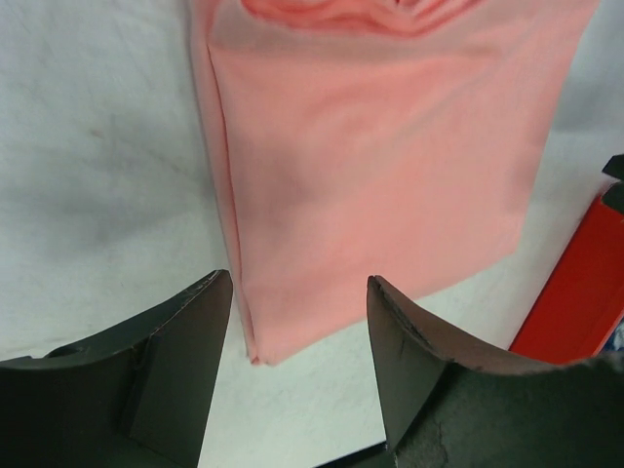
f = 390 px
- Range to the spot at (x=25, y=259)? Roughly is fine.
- 0.15 metres.
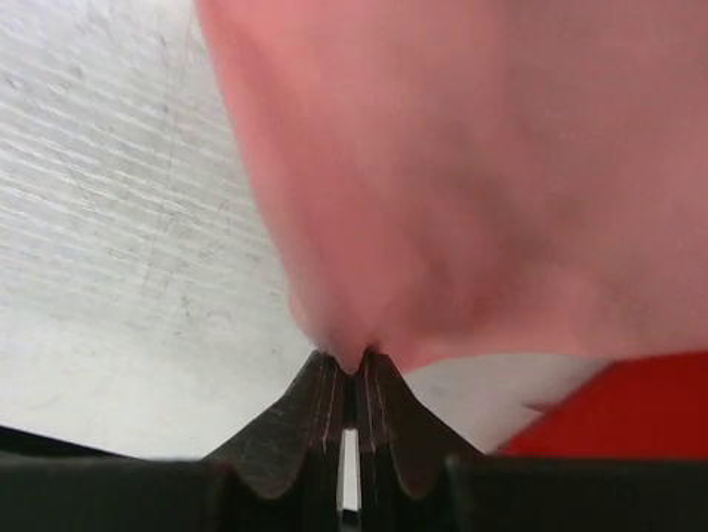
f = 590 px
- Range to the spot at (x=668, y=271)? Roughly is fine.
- 0.14 metres.
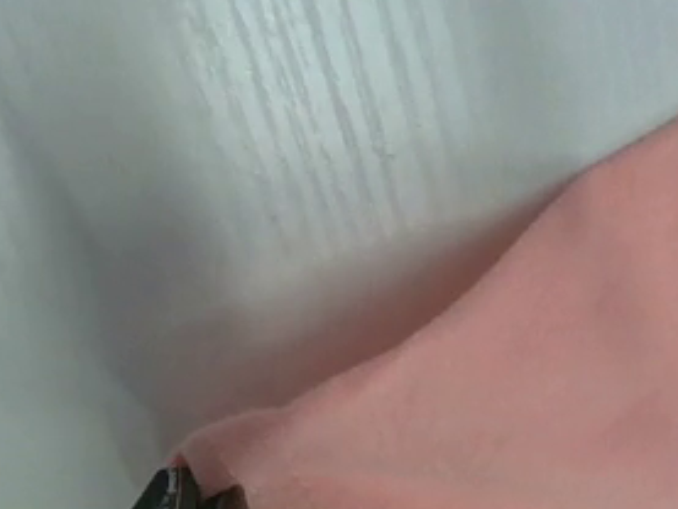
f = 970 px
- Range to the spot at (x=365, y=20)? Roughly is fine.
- 0.15 metres.
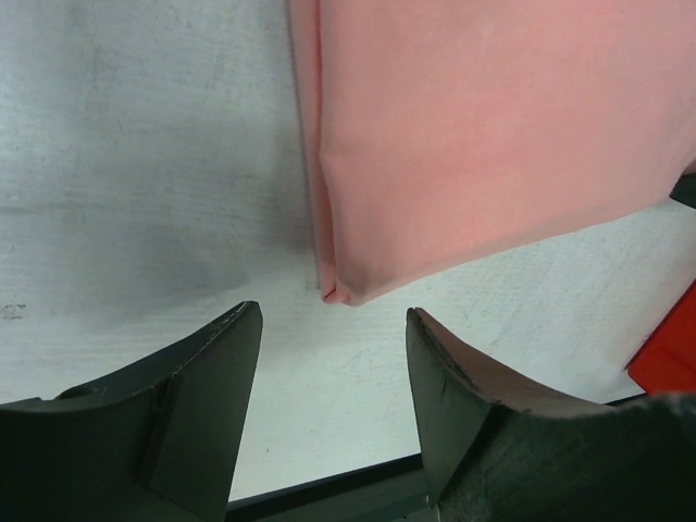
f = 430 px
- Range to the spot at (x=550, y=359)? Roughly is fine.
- 0.33 metres.
